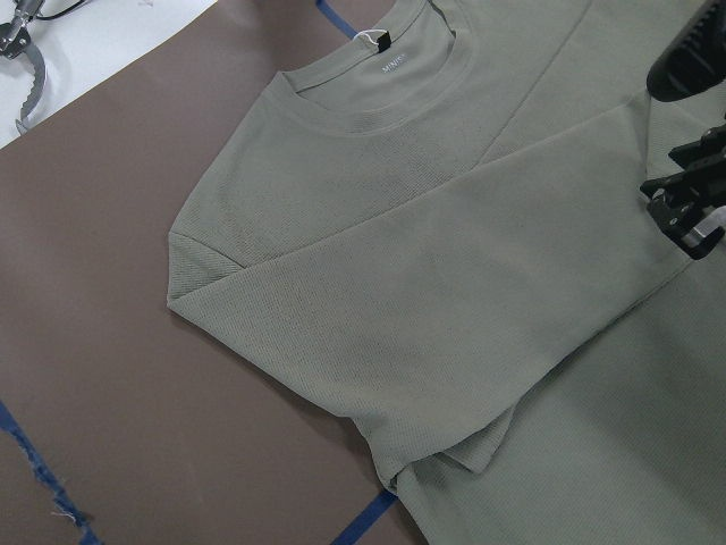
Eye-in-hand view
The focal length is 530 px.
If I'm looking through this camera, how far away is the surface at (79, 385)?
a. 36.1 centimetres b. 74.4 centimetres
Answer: a
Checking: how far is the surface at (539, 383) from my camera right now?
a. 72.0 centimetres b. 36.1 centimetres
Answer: b
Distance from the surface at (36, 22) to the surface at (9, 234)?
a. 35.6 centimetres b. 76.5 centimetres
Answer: a
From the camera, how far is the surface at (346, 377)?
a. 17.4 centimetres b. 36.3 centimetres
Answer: b
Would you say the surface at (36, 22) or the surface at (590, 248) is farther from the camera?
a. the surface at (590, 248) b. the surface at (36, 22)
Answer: b
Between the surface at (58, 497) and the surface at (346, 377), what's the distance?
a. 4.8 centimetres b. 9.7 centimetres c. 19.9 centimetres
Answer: c
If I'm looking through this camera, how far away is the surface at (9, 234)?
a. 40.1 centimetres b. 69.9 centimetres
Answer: a
